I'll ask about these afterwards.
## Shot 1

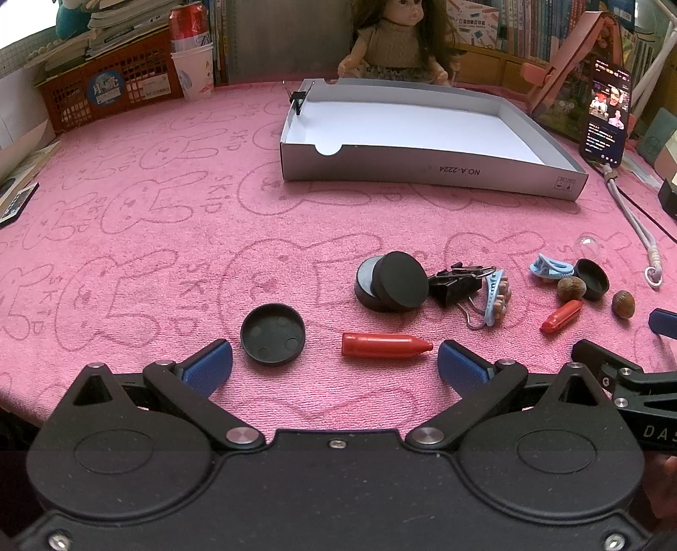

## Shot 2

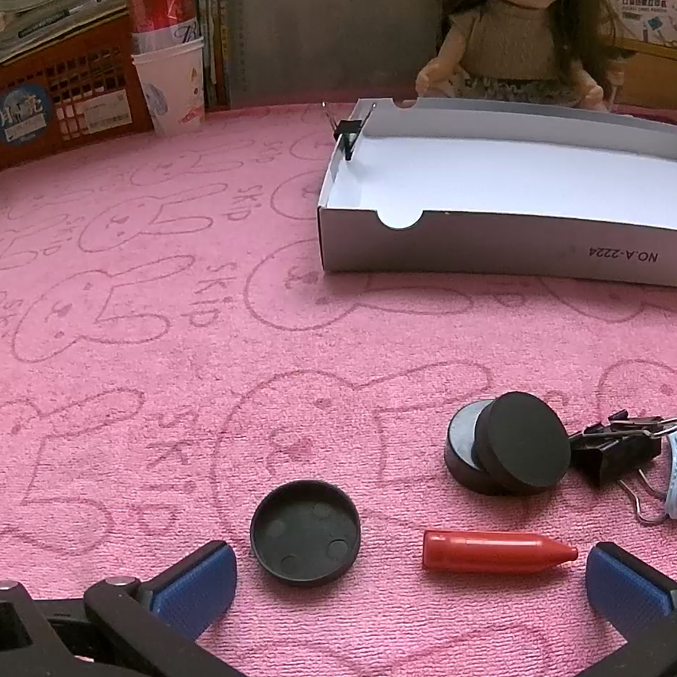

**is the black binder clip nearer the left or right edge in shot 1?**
right

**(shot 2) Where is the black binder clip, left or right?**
right

